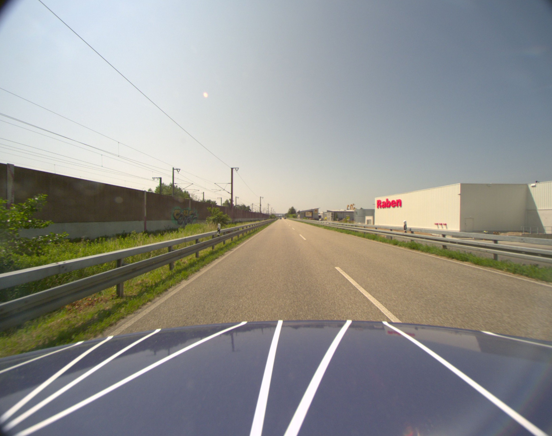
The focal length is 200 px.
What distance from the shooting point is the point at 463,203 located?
3091 centimetres

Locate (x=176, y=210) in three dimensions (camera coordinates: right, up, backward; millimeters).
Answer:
(-9609, 659, -19856)

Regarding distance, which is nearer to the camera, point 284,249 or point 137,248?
point 137,248

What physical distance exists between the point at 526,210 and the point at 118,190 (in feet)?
173

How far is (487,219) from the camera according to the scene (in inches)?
1225

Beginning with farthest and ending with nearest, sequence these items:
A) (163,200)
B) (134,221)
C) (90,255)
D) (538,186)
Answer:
(538,186)
(163,200)
(134,221)
(90,255)

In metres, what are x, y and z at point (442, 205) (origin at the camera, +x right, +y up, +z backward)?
(28.55, 2.16, -34.16)

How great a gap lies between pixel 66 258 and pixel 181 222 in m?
14.2

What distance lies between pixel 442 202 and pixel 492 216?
676 cm

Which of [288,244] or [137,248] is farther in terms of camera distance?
[288,244]

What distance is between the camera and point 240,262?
771 cm

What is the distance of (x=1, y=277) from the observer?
17.0ft

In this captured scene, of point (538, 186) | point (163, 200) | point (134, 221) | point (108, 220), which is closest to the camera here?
point (108, 220)

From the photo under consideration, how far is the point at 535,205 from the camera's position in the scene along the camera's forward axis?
30159 mm

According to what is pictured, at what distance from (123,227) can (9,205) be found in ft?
18.2

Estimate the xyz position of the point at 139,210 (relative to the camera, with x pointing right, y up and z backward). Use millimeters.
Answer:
(-9779, 538, -14855)

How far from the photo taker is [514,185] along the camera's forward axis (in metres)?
31.2

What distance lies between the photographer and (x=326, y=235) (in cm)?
1813

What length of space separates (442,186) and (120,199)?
43.9 meters

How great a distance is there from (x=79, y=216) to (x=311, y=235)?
15605 millimetres

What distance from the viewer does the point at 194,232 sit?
16.2 meters

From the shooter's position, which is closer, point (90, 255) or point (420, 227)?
point (90, 255)

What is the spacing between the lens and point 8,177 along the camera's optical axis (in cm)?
784
